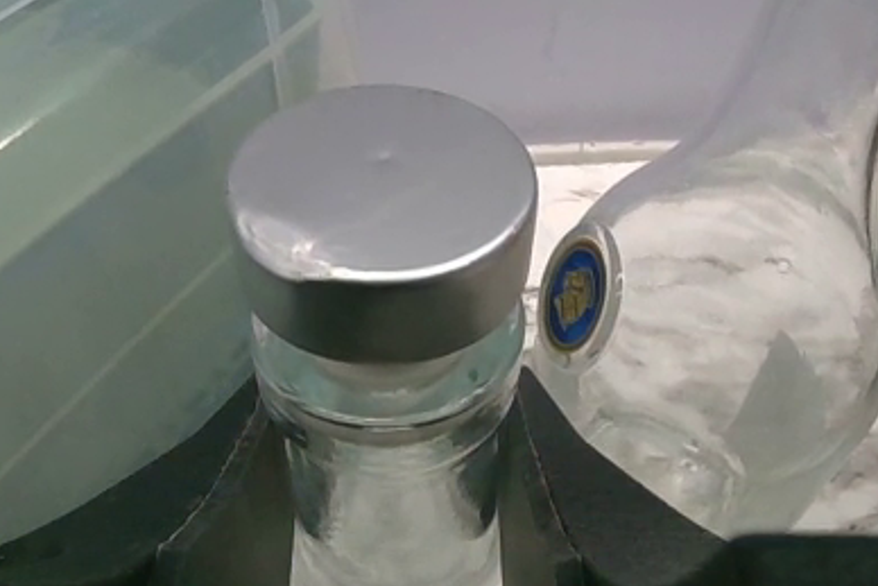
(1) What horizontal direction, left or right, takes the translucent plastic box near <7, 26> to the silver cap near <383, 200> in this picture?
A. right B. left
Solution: A.
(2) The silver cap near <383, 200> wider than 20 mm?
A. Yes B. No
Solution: A.
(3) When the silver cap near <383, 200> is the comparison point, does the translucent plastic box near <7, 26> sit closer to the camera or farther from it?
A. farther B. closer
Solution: A.
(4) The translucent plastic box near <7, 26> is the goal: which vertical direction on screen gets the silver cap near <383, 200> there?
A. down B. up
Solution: B.
